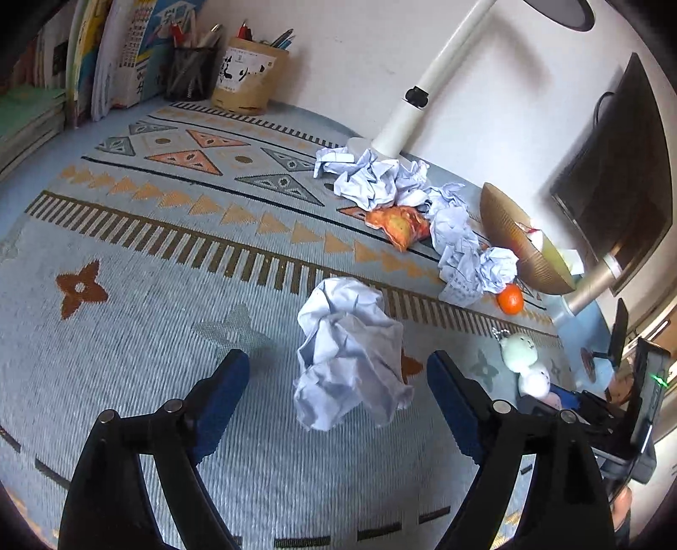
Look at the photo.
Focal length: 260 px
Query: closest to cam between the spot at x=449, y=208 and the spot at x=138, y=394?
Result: The spot at x=138, y=394 is closer to the camera.
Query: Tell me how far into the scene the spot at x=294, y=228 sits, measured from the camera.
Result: Approximately 19.9 cm.
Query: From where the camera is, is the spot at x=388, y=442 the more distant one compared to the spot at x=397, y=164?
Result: no
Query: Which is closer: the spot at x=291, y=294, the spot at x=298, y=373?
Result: The spot at x=298, y=373 is the nearer one.
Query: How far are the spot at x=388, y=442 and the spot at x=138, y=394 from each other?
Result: About 12.9 cm apart.
